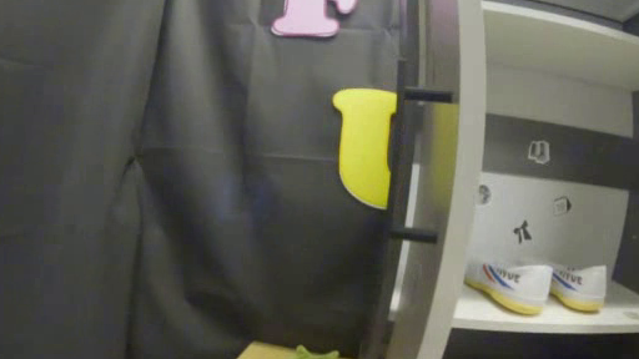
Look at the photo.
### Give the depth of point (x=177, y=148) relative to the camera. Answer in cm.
Approximately 100.5 cm.

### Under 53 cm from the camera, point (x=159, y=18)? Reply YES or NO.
NO.

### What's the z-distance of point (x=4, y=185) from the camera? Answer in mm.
Approximately 597 mm.

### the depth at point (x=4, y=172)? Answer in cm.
Approximately 59.6 cm.

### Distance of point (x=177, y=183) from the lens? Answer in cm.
Approximately 101.3 cm.

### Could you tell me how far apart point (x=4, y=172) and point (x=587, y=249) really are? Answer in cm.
Approximately 120.8 cm.

